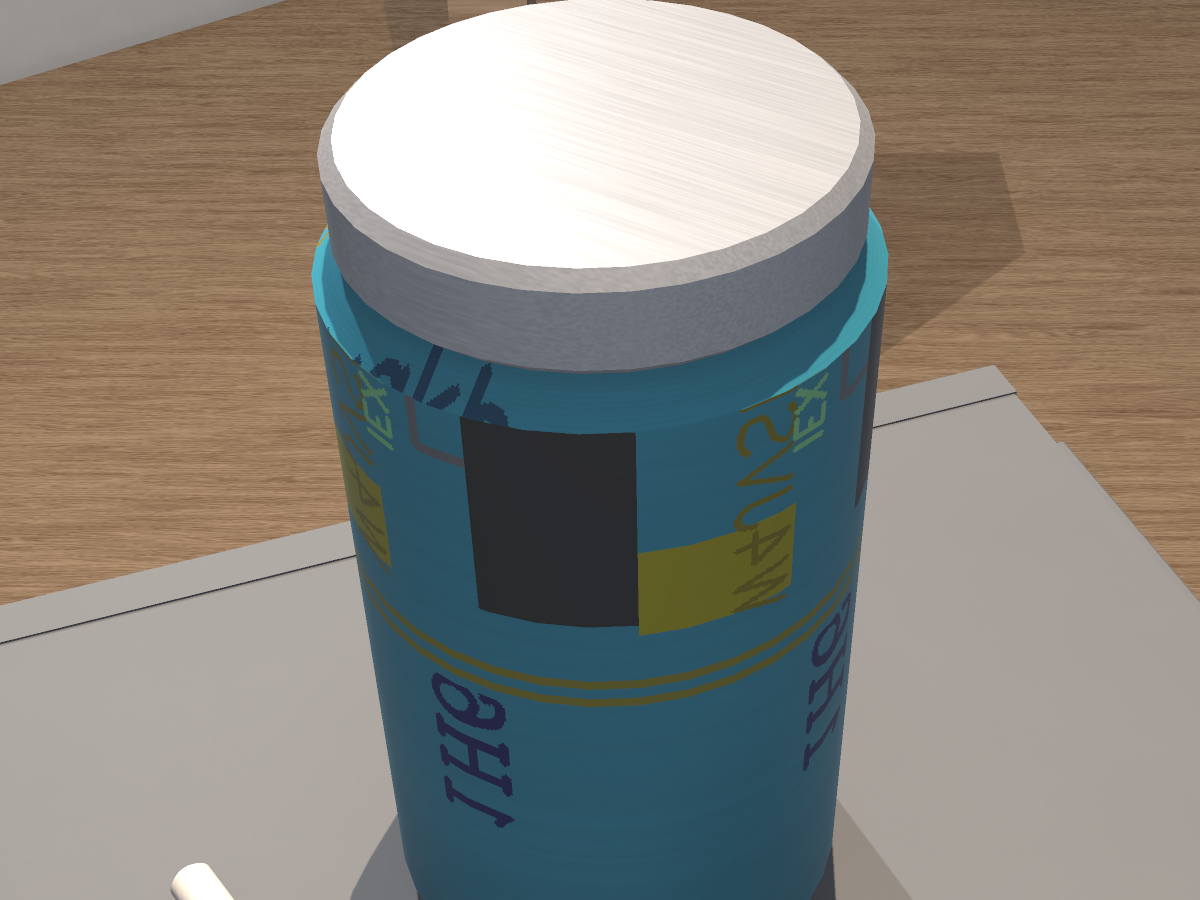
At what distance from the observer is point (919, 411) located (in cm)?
40.1

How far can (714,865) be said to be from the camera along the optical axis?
0.27 m

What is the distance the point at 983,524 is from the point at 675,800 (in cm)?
14.5

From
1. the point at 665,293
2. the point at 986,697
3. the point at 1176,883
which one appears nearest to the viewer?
the point at 665,293

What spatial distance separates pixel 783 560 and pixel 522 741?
46 millimetres

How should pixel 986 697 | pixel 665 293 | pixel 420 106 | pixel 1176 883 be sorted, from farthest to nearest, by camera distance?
pixel 986 697 > pixel 1176 883 > pixel 420 106 > pixel 665 293

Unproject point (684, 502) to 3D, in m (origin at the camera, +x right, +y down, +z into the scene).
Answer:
(0.010, 0.006, 0.214)

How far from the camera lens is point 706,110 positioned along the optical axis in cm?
22.2

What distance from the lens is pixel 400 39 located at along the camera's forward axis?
336.2 cm

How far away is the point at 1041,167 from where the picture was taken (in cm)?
295.2

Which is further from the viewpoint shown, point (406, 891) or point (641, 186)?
point (406, 891)

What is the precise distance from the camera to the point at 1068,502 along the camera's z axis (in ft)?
1.24

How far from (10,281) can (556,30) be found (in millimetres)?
2706

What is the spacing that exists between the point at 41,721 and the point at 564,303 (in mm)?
188

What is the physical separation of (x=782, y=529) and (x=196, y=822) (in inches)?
5.74

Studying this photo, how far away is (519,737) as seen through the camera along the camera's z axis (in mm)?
244

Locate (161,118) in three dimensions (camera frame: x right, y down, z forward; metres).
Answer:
(-0.790, -0.597, 3.155)

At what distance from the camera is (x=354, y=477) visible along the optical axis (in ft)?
0.78

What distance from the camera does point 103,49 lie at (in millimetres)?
3342

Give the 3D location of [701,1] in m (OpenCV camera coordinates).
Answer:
(0.200, -0.884, 3.451)

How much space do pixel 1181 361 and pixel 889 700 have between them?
2348 mm

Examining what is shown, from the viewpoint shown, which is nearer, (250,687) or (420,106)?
(420,106)
